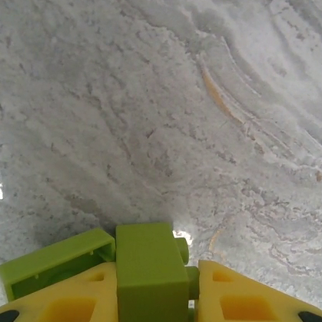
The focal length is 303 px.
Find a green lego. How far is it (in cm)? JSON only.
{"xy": [148, 272], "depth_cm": 8.0}
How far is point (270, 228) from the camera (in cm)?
12.3
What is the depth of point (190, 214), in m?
0.111
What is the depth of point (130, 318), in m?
0.077
